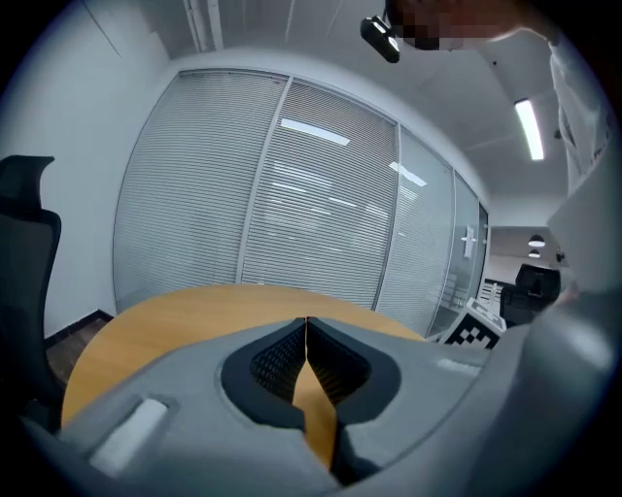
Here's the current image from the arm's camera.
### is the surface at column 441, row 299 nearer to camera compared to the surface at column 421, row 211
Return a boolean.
false

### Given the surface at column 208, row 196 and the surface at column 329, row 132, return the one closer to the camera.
Closer: the surface at column 208, row 196

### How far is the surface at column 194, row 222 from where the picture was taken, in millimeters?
775 mm, roughly.

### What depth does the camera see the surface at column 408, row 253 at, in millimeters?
Somewhere near 1223 mm.

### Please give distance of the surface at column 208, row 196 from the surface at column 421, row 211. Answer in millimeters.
Around 1802 mm, point to point.

